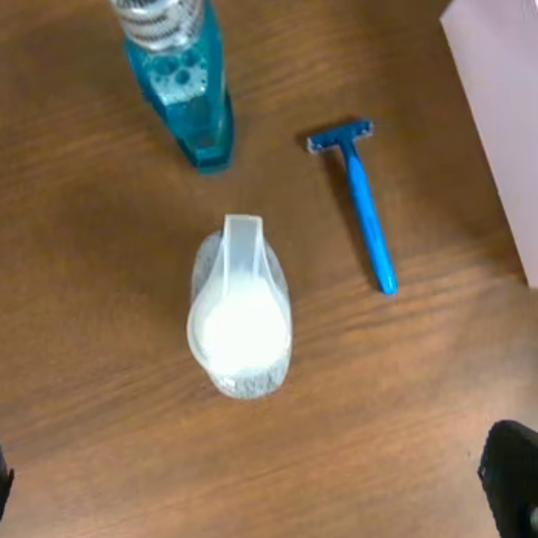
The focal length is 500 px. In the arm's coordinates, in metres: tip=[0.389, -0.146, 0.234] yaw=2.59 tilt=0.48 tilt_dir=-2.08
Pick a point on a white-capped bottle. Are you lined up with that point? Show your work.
White-capped bottle: pixel (240, 316)
Where the gripper would land: (252, 375)
Offset right in the image ≈ -0.004 m
Offset up in the image ≈ 0.021 m
Image right, in the arm's axes = (cos(yaw), sin(yaw)) = (cos(2.59), sin(2.59)) = (-0.852, 0.524)
Image up, in the arm's axes = (-sin(yaw), cos(yaw)) = (-0.524, -0.852)
Move = offset right * image right + offset up * image up = -0.004 * (-0.852, 0.524) + 0.021 * (-0.524, -0.852) = (-0.008, -0.020) m
Goal = tip + move = (0.389, -0.146) + (-0.008, -0.020) = (0.381, -0.166) m
Length of the move = sqrt((-0.008)^2 + (-0.020)^2) = 0.022 m
Lined up (within 0.02 m)? 0.022 >= 0.02, so no
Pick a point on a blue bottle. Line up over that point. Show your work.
Blue bottle: pixel (178, 79)
Where the gripper would land: (252, 375)
Offset right in the image ≈ -0.030 m
Offset up in the image ≈ 0.114 m
Image right, in the arm's axes = (cos(yaw), sin(yaw)) = (cos(2.59), sin(2.59)) = (-0.852, 0.524)
Image up, in the arm's axes = (-sin(yaw), cos(yaw)) = (-0.524, -0.852)
Move = offset right * image right + offset up * image up = -0.030 * (-0.852, 0.524) + 0.114 * (-0.524, -0.852) = (-0.034, -0.113) m
Goal = tip + move = (0.389, -0.146) + (-0.034, -0.113) = (0.355, -0.259) m
Length of the move = sqrt((-0.034)^2 + (-0.113)^2) = 0.118 m
Lined up before the move (within 0.02 m)? 0.118 >= 0.02, so no
